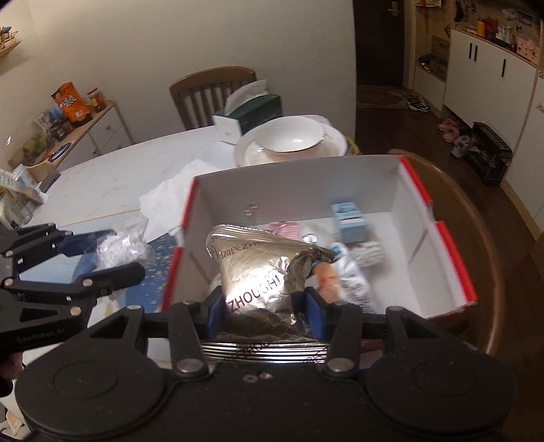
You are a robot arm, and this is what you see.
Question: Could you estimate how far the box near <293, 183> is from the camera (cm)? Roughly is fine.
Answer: From where the picture was taken, the box near <293, 183> is about 34 centimetres away.

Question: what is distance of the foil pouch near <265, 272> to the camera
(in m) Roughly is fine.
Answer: The camera is separated from the foil pouch near <265, 272> by 0.13 metres.

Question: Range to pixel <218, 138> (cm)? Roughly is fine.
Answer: Pixel <218, 138> appears at a camera distance of 60 centimetres.

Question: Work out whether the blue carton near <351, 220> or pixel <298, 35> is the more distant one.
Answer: Comparing pixel <298, 35> and the blue carton near <351, 220>, the more distant object is pixel <298, 35>.

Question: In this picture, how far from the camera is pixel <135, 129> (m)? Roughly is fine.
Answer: The camera is separated from pixel <135, 129> by 1.28 metres.

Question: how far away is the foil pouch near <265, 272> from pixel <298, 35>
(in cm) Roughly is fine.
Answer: The direct distance between pixel <298, 35> and the foil pouch near <265, 272> works out to 124 centimetres.

